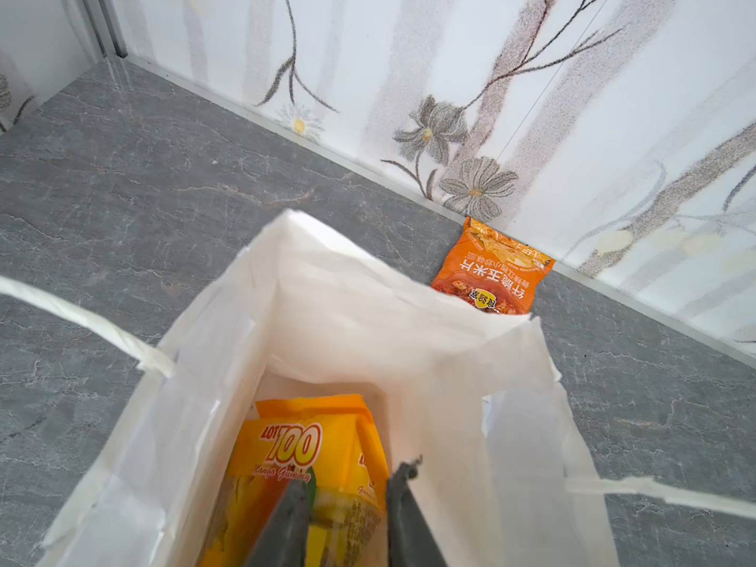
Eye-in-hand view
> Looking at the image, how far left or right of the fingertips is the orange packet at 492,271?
195 mm right.
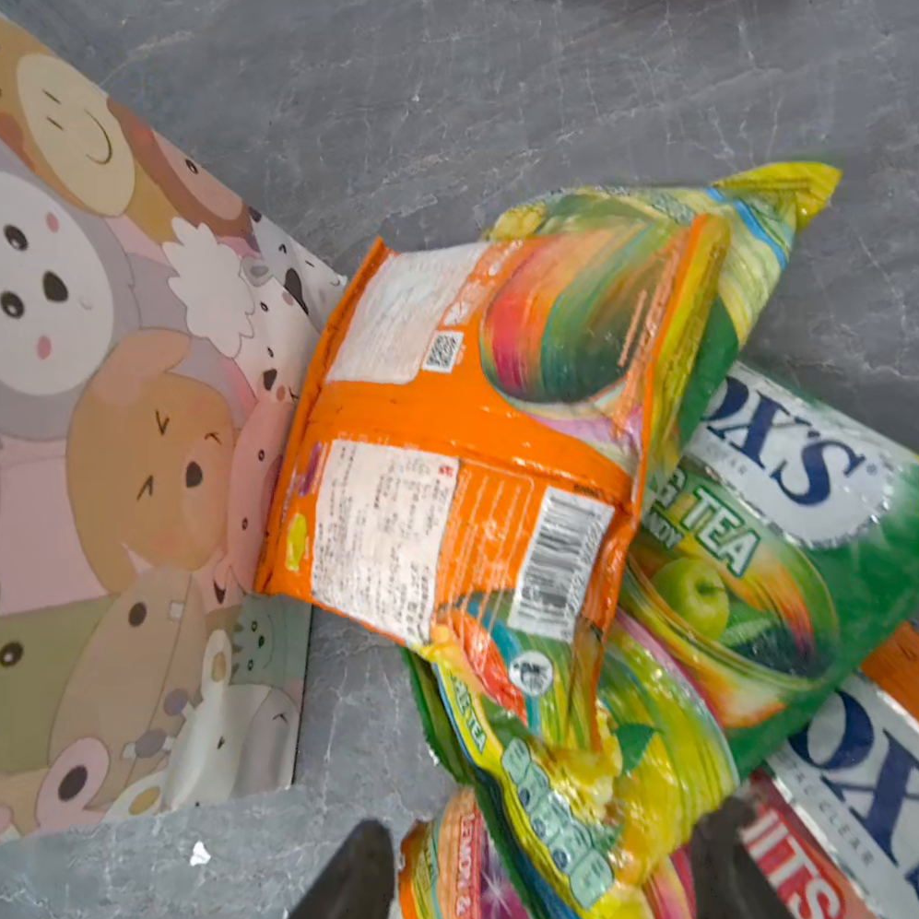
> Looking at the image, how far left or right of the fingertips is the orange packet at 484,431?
11 mm left.
